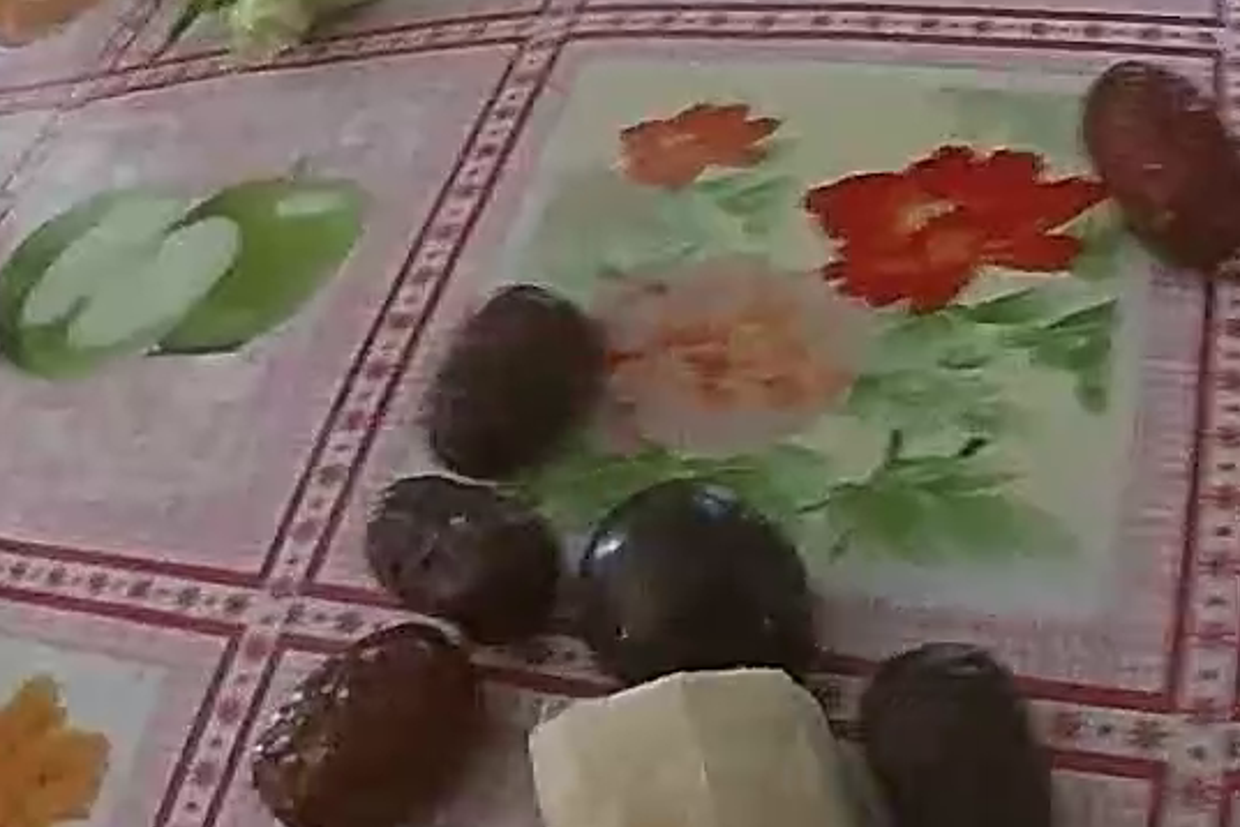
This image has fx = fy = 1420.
Hooking the wrinkled dark date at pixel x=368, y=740 and towing it leftward across the picture would take it which way, toward the centre or away from the centre?
A) toward the centre
B) away from the centre
B)
To get the wrinkled dark date more centred, should the arm rotate the camera a bit right?
A) yes
B) no
B)
